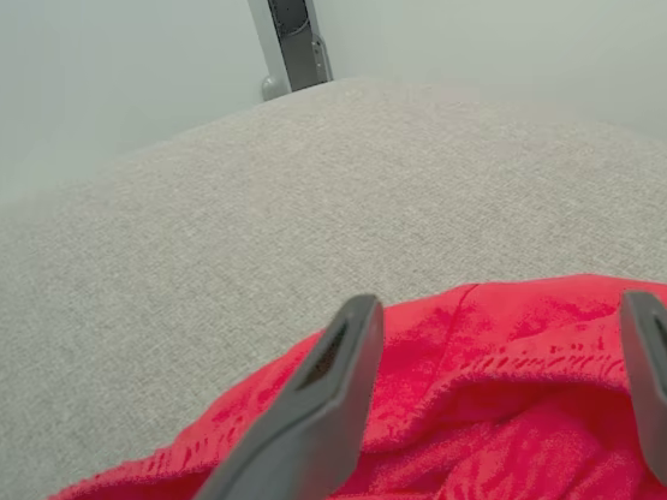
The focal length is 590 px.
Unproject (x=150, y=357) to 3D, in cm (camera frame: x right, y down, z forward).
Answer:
(-8.1, 4.9, 29.7)

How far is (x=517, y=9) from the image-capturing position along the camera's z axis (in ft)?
2.528

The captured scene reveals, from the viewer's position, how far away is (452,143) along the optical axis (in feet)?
1.339

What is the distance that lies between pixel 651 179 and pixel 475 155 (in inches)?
4.49

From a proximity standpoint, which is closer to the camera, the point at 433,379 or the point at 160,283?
the point at 433,379

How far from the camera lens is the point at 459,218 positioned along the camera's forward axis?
1.069 ft

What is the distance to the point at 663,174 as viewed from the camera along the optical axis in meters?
0.332

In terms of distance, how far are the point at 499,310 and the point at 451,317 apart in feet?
0.054

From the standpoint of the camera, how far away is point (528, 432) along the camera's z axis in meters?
0.154

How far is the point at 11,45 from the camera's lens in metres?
0.803

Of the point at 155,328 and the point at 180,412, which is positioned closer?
the point at 180,412

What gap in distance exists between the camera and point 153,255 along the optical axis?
1.205ft

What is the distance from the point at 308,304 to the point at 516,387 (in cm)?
15.0

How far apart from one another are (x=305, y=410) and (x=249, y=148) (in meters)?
0.401

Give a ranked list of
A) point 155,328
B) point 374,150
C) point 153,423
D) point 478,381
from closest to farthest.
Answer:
1. point 478,381
2. point 153,423
3. point 155,328
4. point 374,150

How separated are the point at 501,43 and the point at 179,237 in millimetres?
618

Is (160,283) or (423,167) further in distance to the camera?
(423,167)

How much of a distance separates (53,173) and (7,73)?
13.2cm

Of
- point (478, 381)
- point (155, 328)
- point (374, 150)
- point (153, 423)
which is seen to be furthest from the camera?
point (374, 150)

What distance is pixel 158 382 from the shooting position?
0.923 feet

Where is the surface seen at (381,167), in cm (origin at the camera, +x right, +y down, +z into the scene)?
(3.2, -5.4, 39.6)

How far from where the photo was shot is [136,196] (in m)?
0.442

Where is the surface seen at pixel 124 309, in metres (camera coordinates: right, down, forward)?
(-0.103, 0.031, 0.334)
